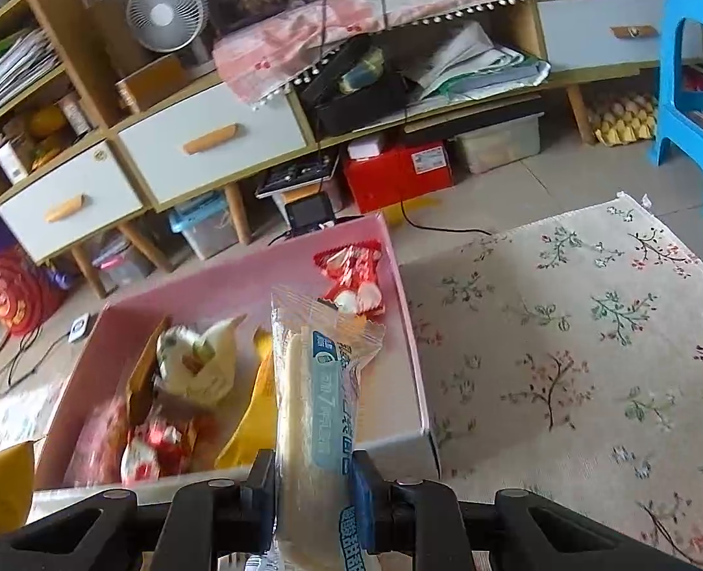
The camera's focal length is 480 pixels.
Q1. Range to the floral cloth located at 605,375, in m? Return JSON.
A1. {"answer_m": 0.240}

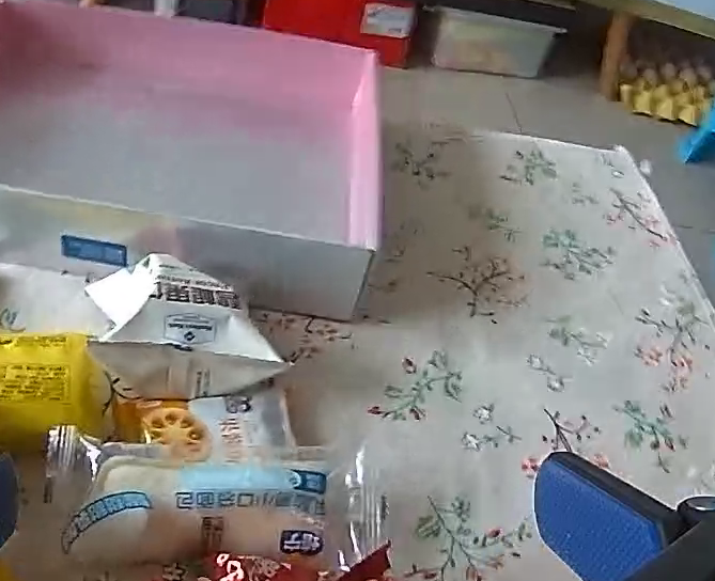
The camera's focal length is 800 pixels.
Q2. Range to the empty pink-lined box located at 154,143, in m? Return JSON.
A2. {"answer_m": 0.443}

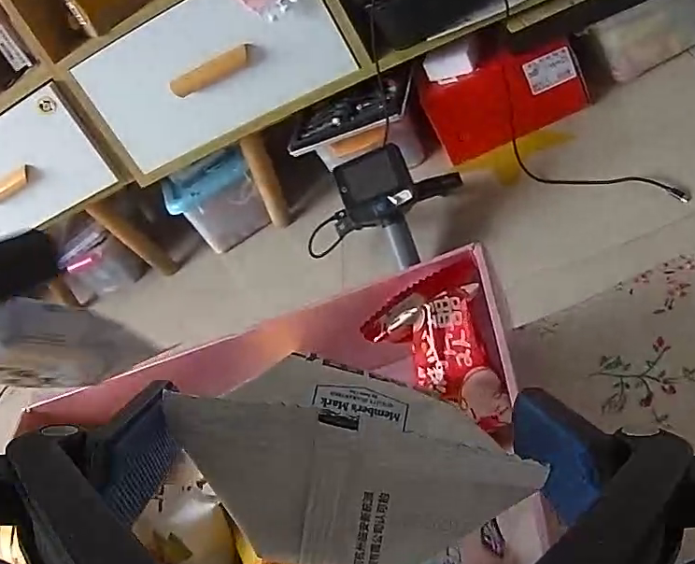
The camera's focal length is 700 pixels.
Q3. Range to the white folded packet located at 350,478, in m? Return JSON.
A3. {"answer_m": 0.126}

